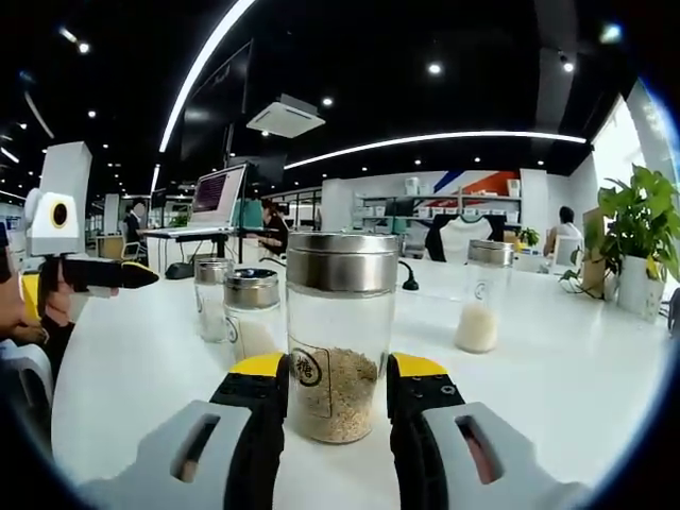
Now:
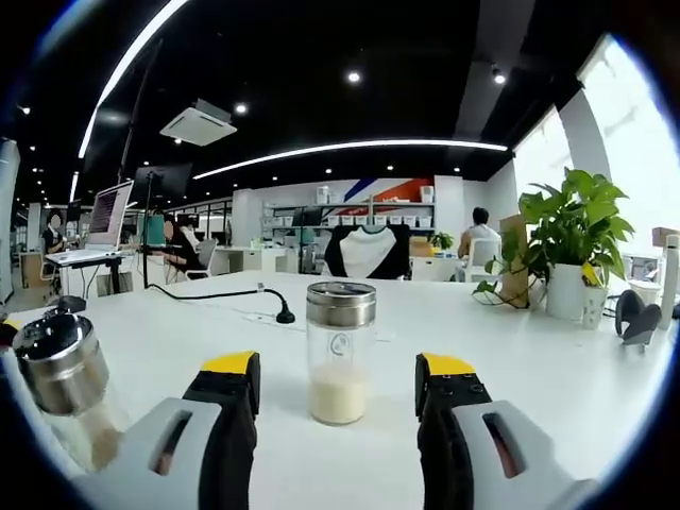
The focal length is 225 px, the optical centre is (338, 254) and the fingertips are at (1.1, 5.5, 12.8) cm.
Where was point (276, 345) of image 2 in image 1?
[404, 307]
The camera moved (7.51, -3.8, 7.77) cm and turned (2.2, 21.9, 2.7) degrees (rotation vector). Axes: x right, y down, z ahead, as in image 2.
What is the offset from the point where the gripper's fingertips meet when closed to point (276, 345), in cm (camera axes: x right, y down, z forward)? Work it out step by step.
Same point in image 1: (404, 307)
Lens distortion: too large to triangulate
Estimated depth: about 30.8 cm
Right of the camera: about -9.2 cm
Down from the camera: about 13.6 cm
From the fingertips = (right, down, depth) - fingertips = (-9.2, 13.6, 30.8) - (1.1, 5.5, 12.8) = (-10.3, 8.1, 18.0) cm
Would the fingertips close on that exact spot? no
